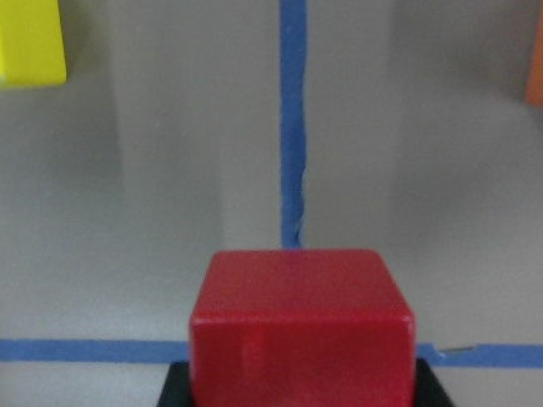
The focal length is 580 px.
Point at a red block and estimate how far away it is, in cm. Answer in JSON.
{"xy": [302, 333], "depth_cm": 12.6}
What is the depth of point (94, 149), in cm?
22.5
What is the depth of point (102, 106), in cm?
22.2
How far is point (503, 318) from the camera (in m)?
0.22
